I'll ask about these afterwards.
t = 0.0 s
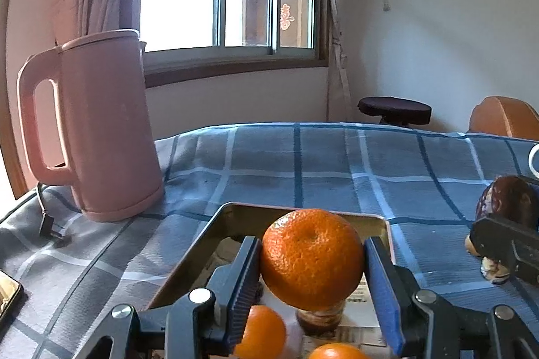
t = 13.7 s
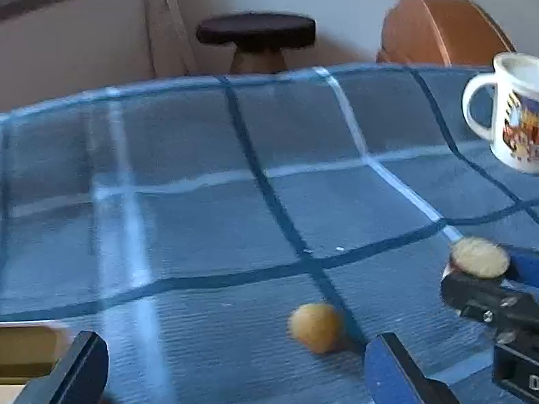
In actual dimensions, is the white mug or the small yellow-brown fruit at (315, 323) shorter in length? The small yellow-brown fruit
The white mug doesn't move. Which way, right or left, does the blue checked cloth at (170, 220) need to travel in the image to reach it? Right
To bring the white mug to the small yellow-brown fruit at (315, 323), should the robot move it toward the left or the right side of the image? Left
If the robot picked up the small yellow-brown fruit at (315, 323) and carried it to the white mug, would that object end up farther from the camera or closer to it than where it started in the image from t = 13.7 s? Farther
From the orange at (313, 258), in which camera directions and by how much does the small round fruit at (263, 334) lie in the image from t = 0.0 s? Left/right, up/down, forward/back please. Left: 28 millimeters / down: 62 millimeters / forward: 36 millimeters
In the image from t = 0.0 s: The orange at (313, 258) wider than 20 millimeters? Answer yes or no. Yes
